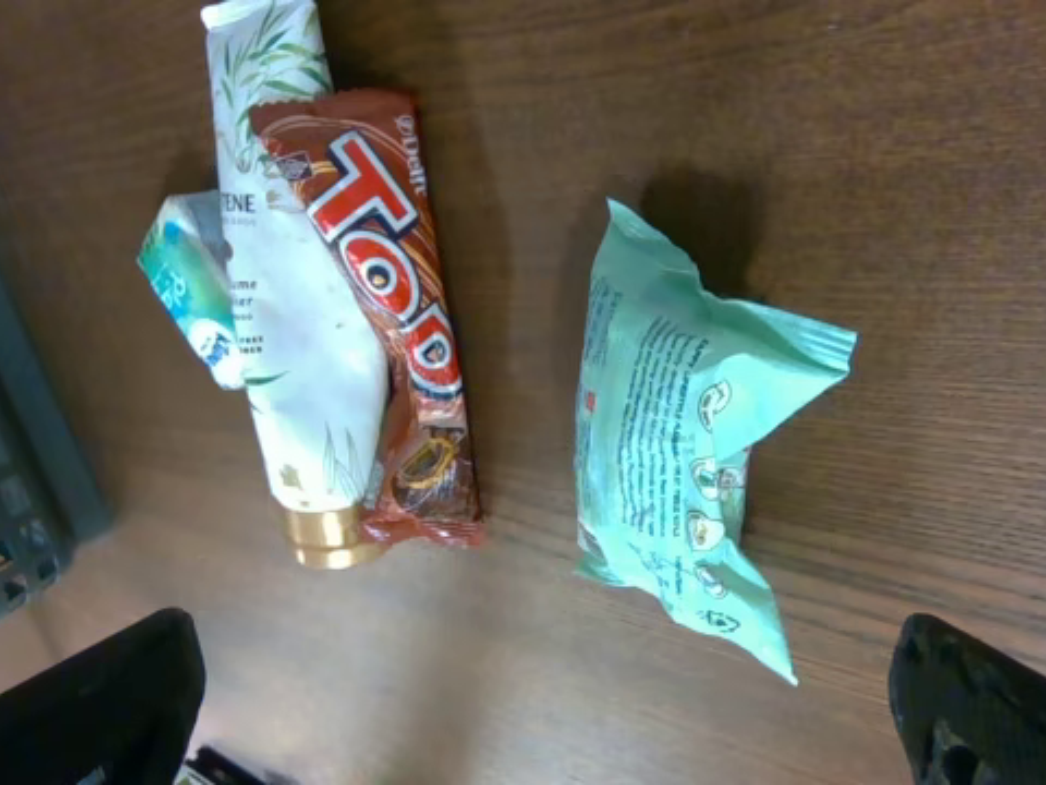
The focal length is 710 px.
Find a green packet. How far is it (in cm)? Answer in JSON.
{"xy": [184, 247], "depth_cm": 28.8}
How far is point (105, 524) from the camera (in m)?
0.55
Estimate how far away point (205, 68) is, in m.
0.29
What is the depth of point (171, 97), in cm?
31.0
